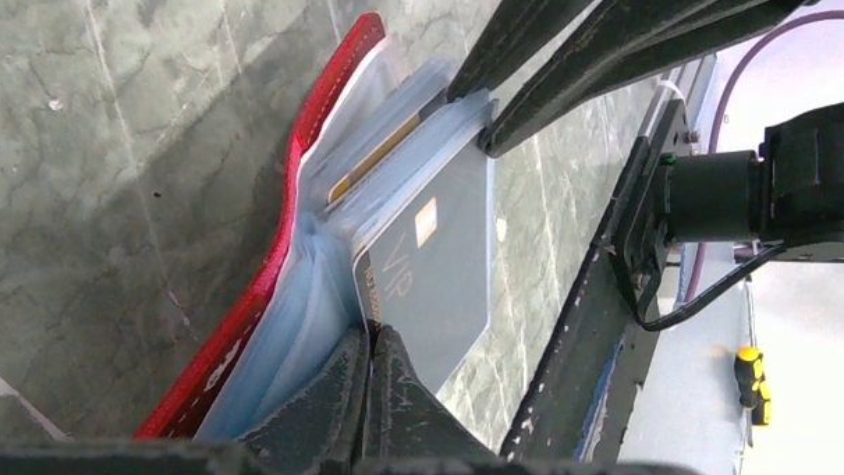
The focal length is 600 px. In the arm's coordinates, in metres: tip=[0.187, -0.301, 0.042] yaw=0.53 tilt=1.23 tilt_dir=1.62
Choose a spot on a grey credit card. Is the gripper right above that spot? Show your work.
Grey credit card: at (433, 277)
Where the gripper would land: (291, 337)
Gap right in the picture ~ 0.018 m
Gap up in the picture ~ 0.017 m
Picture right, in the arm's axes = (cos(yaw), sin(yaw)) = (cos(0.53), sin(0.53)) = (0.863, 0.506)
Picture up, in the arm's axes = (-sin(yaw), cos(yaw)) = (-0.506, 0.863)
Move = gap right * picture right + gap up * picture up = 0.018 * (0.863, 0.506) + 0.017 * (-0.506, 0.863) = (0.007, 0.024) m
Goal = tip + move = (0.187, -0.301) + (0.007, 0.024) = (0.194, -0.277) m
Distance to move = sqrt(0.007**2 + 0.024**2) = 0.025 m
Lined up (within 0.02 m)? 0.025 >= 0.02, so no
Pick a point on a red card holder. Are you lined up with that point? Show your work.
Red card holder: at (256, 305)
Where the gripper would land: (291, 337)
Gap right in the picture ~ -0.034 m
Gap up in the picture ~ 0.007 m
Picture right, in the arm's axes = (cos(yaw), sin(yaw)) = (cos(0.53), sin(0.53)) = (0.863, 0.506)
Picture up, in the arm's axes = (-sin(yaw), cos(yaw)) = (-0.506, 0.863)
Move = gap right * picture right + gap up * picture up = -0.034 * (0.863, 0.506) + 0.007 * (-0.506, 0.863) = (-0.033, -0.011) m
Goal = tip + move = (0.187, -0.301) + (-0.033, -0.011) = (0.154, -0.312) m
Distance to move = sqrt((-0.033)**2 + (-0.011)**2) = 0.035 m
Lined up (within 0.02 m)? 0.035 >= 0.02, so no
